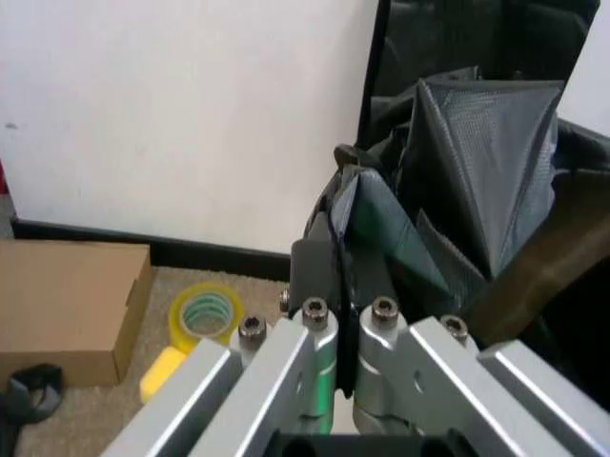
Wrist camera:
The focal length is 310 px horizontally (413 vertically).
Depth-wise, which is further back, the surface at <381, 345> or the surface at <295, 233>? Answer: the surface at <295, 233>
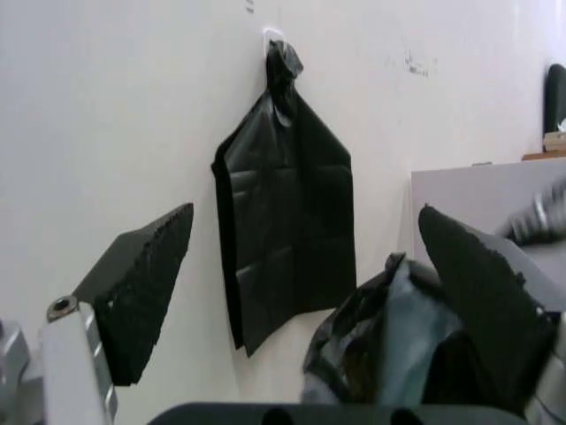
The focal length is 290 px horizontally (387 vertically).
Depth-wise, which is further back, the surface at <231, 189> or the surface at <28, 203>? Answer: the surface at <231, 189>
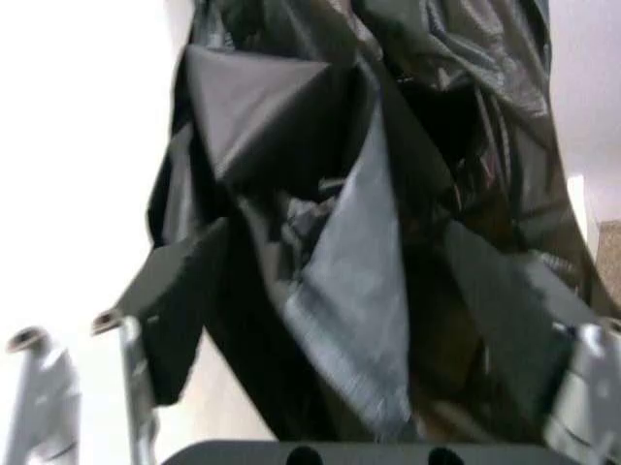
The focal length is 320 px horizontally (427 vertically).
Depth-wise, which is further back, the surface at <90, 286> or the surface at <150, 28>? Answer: the surface at <150, 28>
